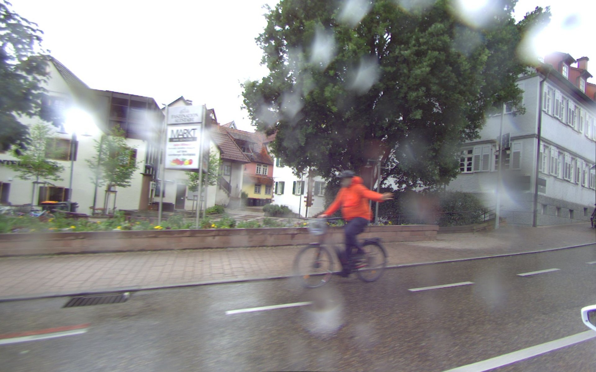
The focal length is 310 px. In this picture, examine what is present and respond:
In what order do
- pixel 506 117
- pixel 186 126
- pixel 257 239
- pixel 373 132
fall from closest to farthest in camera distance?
pixel 257 239
pixel 186 126
pixel 373 132
pixel 506 117

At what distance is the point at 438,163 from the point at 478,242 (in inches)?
194

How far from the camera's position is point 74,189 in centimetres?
2158

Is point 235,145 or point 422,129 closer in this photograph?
point 422,129

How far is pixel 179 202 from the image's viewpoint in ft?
95.9

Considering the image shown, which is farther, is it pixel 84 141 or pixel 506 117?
pixel 84 141

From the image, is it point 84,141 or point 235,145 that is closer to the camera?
point 84,141

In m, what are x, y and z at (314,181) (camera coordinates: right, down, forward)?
(1.40, -0.65, 29.20)

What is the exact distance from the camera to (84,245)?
694 cm

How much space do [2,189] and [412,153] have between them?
25.9 metres

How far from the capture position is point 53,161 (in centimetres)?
1948

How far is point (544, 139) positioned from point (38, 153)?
28.2 metres

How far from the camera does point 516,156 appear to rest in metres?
15.2

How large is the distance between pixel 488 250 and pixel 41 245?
1109cm

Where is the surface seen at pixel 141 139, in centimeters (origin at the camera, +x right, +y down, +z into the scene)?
(-1181, -346, 2276)

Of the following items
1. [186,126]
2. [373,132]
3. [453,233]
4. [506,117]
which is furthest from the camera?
[506,117]

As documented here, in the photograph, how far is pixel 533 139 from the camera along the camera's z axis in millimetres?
14808

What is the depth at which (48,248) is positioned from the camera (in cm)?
673

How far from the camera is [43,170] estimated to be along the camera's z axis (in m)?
18.6

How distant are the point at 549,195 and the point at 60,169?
99.1 ft

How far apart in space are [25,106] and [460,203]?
16375 mm

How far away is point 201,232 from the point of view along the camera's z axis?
771 centimetres

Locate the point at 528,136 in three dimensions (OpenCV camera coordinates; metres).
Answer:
(11.13, -2.43, 14.90)
